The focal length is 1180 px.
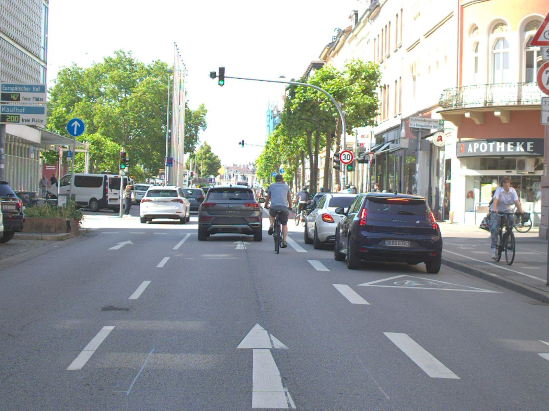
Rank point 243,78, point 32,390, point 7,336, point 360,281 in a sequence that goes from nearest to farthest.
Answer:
point 32,390 → point 7,336 → point 360,281 → point 243,78

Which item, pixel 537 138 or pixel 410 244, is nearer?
pixel 410 244

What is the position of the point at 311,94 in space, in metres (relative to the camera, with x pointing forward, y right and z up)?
(56.56, 1.76, 5.34)

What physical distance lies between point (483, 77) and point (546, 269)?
2952 cm

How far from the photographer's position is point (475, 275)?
22622 millimetres

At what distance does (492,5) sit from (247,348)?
137 ft

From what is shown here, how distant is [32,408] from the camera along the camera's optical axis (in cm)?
806

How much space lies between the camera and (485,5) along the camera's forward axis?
5112 centimetres

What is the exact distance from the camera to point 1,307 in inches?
578

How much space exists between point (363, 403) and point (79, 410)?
204cm

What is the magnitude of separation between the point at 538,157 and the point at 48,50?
3839 centimetres

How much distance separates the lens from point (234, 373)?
9664mm

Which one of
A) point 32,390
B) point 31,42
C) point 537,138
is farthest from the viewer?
point 31,42

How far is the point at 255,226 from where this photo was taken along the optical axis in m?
31.5

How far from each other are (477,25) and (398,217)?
31.5 metres

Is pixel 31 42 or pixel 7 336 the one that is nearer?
pixel 7 336

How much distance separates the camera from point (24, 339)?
11.6m

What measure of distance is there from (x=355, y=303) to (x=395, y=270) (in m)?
6.99

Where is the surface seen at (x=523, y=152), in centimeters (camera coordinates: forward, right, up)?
(4937, 1042, 219)

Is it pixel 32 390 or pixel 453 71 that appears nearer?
pixel 32 390

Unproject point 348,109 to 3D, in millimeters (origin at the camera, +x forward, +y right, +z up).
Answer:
(55323, 3465, 4495)

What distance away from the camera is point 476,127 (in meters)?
51.5

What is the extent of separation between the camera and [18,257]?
954 inches
